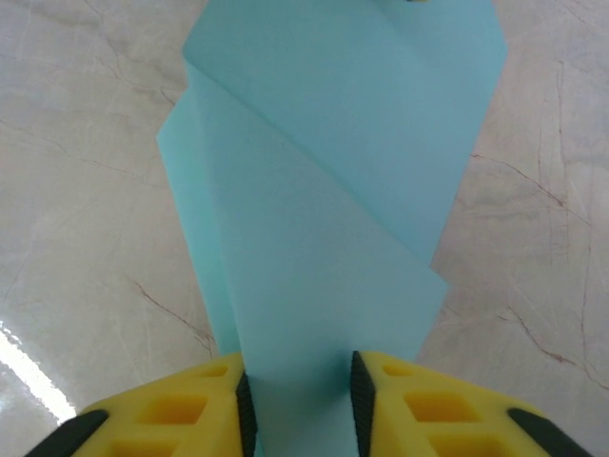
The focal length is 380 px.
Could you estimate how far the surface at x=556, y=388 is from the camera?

121 mm

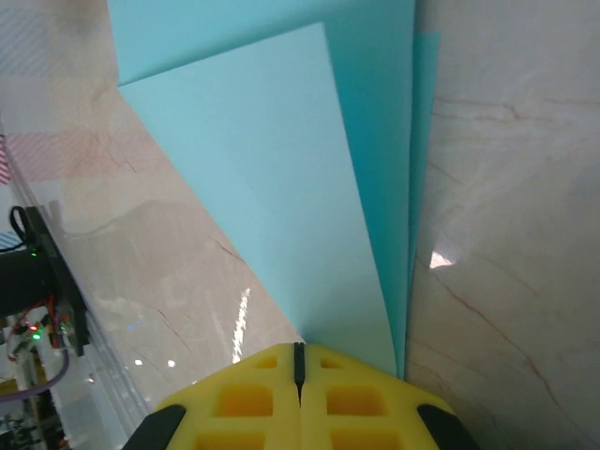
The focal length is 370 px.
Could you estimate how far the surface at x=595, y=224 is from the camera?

46 mm

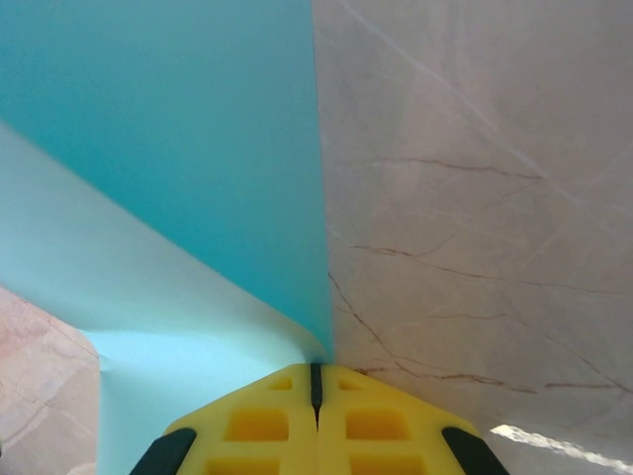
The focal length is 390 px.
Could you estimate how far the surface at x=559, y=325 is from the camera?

61 mm

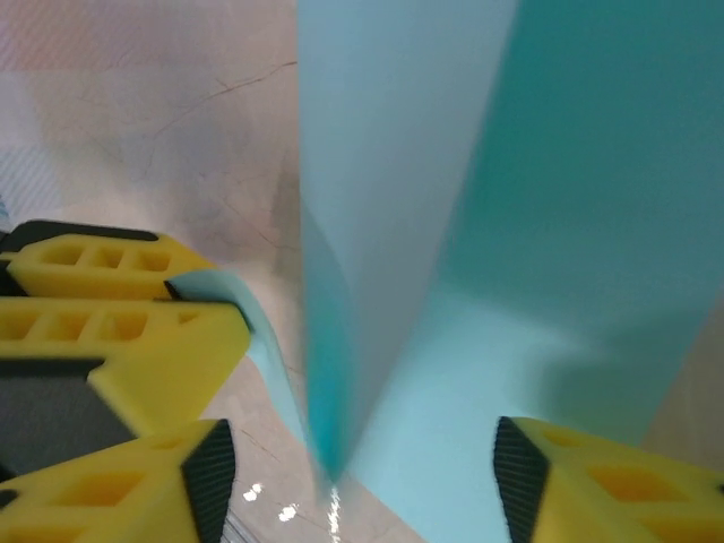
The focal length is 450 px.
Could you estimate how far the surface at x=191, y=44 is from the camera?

143 mm

